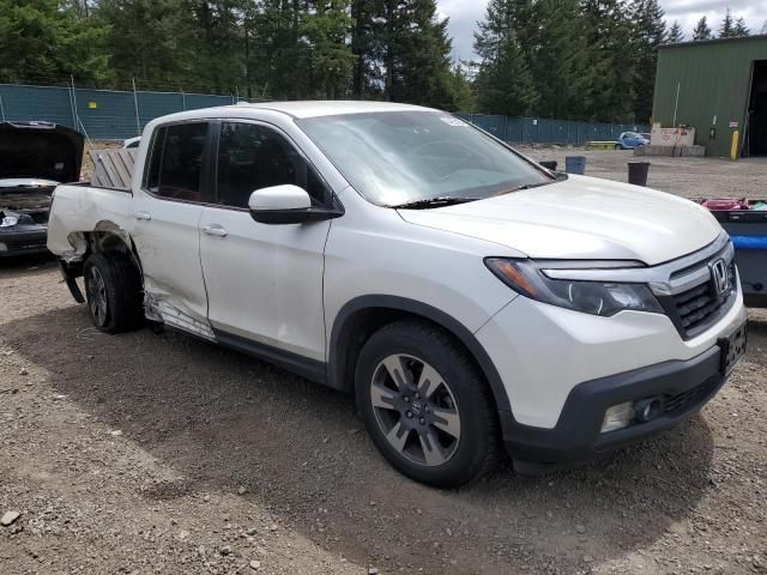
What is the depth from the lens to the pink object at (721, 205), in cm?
491.0
